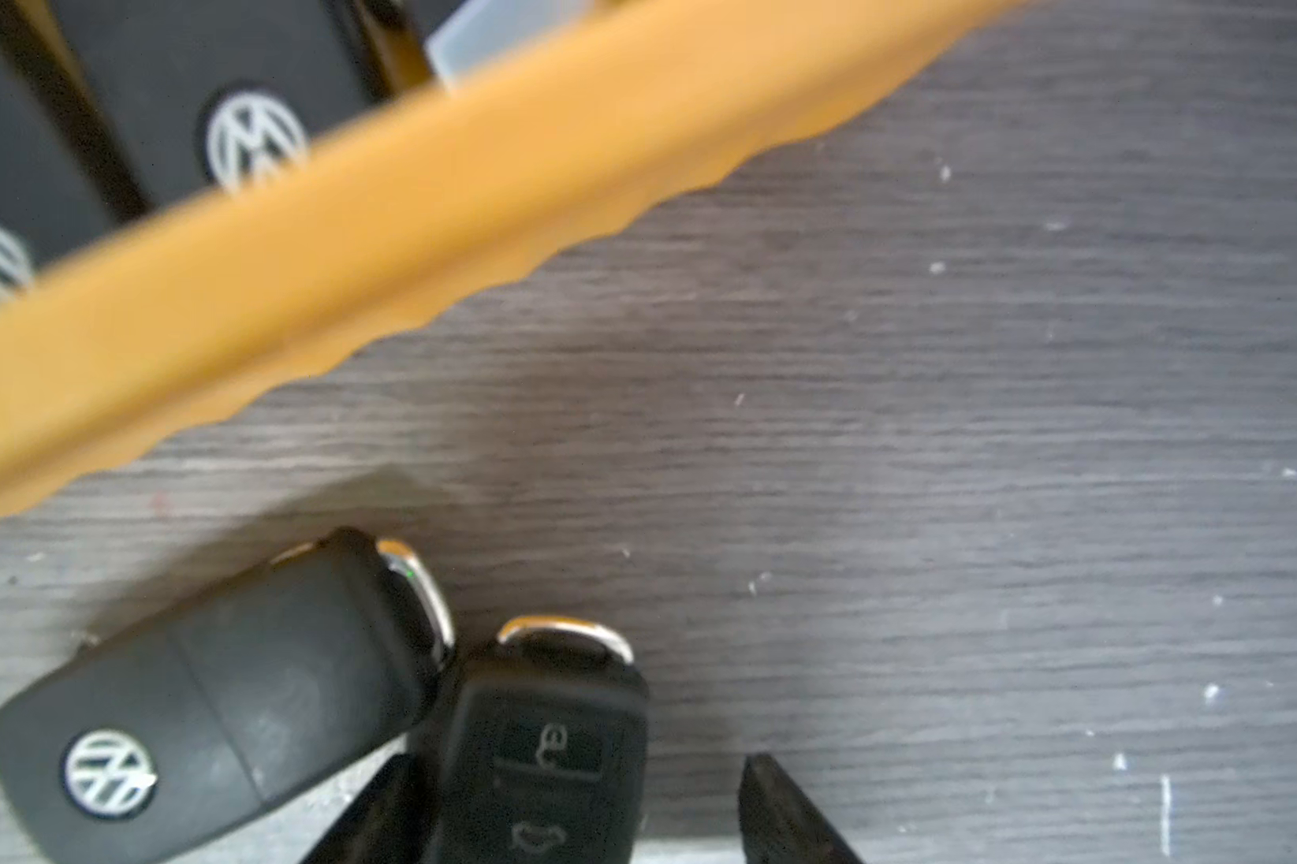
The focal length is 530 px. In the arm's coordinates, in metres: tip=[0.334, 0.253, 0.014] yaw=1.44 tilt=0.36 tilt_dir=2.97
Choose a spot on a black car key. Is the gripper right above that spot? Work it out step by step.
Black car key: at (254, 687)
Going straight down, the gripper lands at: (602, 777)
Offset right in the picture ≈ -0.050 m
Offset up in the picture ≈ 0.025 m
Picture right, in the arm's axes = (cos(yaw), sin(yaw)) = (cos(1.44), sin(1.44)) = (0.130, 0.991)
Picture up, in the arm's axes = (-sin(yaw), cos(yaw)) = (-0.991, 0.130)
Move = offset right · picture right + offset up · picture up = -0.050 · (0.130, 0.991) + 0.025 · (-0.991, 0.130) = (-0.031, -0.046) m
Goal = tip + move = (0.334, 0.253) + (-0.031, -0.046) = (0.303, 0.207) m
Length of the move = √((-0.031)² + (-0.046)²) = 0.055 m
Lined up (within 0.02 m)? 0.055 ≥ 0.02, so no
